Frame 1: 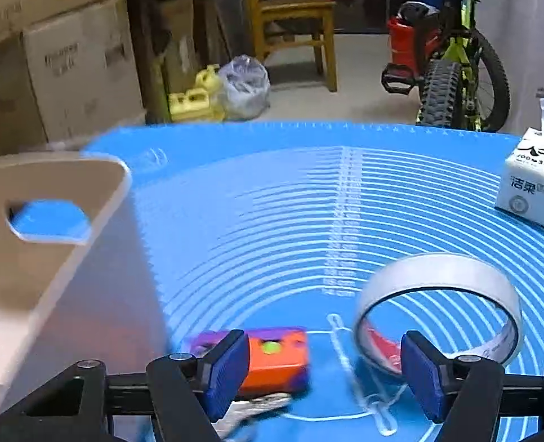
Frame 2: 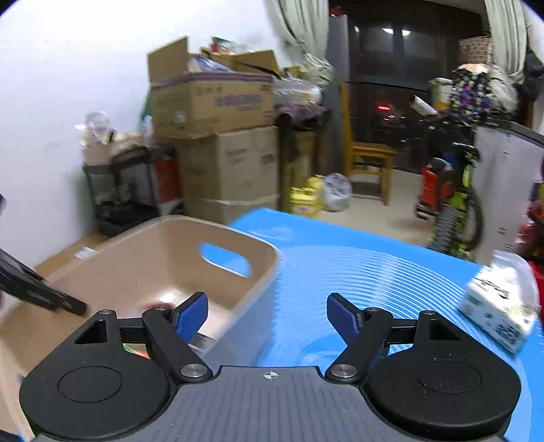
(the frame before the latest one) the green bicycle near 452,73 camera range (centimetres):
56.7
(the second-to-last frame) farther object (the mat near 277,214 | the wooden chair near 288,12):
wooden chair
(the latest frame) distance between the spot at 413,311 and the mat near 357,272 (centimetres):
12.2
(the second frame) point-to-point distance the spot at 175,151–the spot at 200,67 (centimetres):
41.3
